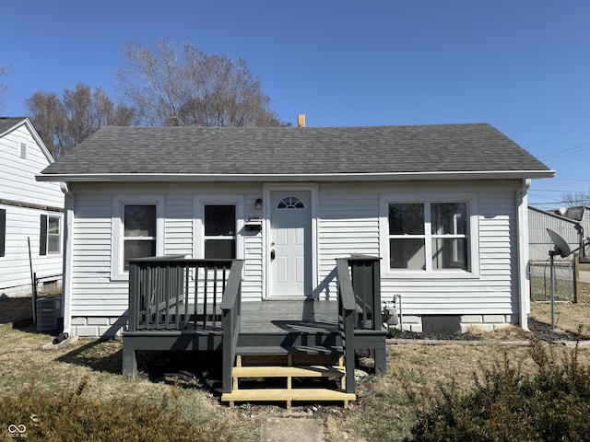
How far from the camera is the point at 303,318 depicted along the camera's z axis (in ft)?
18.6

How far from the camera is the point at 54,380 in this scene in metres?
4.87

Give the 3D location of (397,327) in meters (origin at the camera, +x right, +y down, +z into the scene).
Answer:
(1.89, 1.96, 7.07)

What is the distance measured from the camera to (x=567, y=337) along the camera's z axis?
265 inches

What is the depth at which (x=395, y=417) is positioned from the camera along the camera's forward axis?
397 cm

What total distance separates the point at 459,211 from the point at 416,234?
95 cm

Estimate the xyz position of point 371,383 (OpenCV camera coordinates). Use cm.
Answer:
(95, 204, 482)

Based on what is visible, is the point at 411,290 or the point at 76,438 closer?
the point at 76,438

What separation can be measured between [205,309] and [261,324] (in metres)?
0.84

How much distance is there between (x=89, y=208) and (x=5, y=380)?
3231 millimetres

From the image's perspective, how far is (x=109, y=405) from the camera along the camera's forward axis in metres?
2.71

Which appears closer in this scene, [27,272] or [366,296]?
[366,296]

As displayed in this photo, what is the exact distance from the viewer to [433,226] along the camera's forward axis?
729 centimetres

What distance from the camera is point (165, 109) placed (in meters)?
22.8

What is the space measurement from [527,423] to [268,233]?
545 centimetres

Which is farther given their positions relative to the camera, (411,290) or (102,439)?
(411,290)

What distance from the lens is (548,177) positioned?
6.84m

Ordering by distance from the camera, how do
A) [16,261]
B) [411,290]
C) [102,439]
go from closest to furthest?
1. [102,439]
2. [411,290]
3. [16,261]

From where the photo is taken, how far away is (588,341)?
21.1 feet

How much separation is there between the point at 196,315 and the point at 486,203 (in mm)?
5554

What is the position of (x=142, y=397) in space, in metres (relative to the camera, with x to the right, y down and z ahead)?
(-1.73, 2.01, 4.36)

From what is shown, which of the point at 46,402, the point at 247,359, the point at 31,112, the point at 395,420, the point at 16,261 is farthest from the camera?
the point at 31,112

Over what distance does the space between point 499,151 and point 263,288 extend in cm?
542
